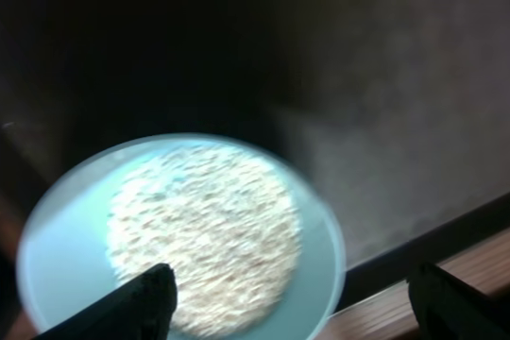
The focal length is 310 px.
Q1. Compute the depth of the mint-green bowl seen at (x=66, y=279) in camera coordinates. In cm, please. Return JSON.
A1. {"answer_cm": 12}

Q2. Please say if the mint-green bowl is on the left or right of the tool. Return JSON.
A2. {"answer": "left"}

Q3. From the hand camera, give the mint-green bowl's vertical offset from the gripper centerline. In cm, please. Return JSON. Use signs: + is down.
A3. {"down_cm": 2}

